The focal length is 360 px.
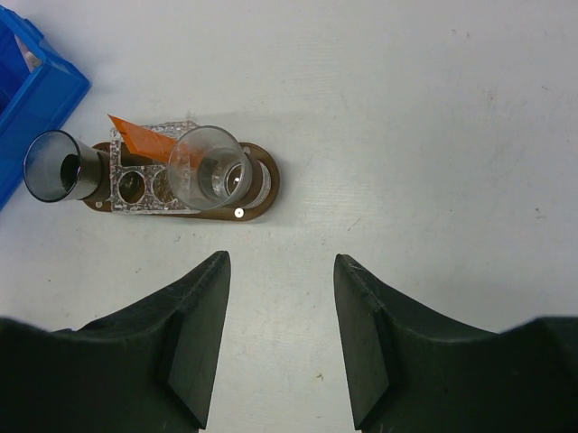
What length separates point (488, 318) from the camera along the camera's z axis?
392mm

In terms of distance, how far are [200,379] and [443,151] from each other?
1.294ft

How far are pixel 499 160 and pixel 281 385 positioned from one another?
1.234 feet

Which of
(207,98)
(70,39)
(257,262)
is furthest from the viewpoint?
(70,39)

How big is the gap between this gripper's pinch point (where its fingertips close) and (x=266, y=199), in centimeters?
29.2

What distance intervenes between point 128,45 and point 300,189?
0.352 meters

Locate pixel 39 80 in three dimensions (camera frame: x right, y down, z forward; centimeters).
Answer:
(-33.9, -18.4, 48.0)

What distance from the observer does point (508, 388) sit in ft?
0.128

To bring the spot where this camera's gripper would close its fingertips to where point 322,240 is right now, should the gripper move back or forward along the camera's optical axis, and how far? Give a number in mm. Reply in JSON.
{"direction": "forward", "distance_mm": 295}

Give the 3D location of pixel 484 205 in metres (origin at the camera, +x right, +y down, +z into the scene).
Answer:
(0.223, -0.011, 0.398)

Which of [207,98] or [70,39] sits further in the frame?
[70,39]

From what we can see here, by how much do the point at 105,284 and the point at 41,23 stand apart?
1.469 ft

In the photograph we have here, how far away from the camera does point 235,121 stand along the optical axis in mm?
483

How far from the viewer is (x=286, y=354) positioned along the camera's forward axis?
1.475 ft

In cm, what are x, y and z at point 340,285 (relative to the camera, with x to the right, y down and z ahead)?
(1.9, 2.6, 13.1)

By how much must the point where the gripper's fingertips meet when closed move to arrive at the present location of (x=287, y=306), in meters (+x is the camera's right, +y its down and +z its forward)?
(0.004, 0.097, 0.303)

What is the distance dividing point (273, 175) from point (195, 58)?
21.9 cm

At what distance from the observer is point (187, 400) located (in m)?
0.086

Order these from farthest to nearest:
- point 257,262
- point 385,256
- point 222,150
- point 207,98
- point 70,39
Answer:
point 70,39 → point 207,98 → point 257,262 → point 385,256 → point 222,150

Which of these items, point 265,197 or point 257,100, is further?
point 257,100

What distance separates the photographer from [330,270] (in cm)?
44.0

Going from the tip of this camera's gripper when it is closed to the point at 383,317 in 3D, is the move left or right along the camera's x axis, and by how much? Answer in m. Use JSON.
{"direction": "right", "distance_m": 0.025}

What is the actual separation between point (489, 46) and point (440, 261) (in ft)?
0.834

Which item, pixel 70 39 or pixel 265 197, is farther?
pixel 70 39

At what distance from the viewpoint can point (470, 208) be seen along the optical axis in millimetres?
402

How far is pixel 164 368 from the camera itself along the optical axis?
2.78 inches

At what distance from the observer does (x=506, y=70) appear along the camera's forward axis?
39.9 centimetres
